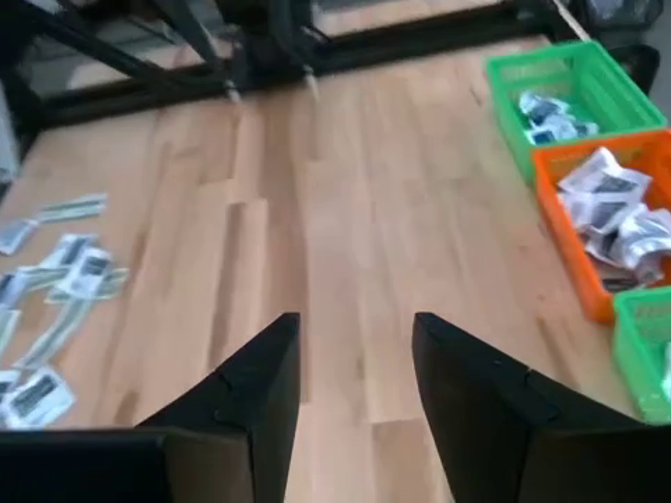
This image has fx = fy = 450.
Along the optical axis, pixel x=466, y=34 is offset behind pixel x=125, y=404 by 243 mm.
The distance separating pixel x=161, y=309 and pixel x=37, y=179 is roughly 321 mm.
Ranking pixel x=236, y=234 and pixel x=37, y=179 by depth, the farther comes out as pixel x=37, y=179.
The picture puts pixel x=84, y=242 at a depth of 487 mm.
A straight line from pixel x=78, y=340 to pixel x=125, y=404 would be 92 mm long.
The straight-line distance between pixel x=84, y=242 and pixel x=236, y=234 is 177 mm.
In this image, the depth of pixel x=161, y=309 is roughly 417 mm.
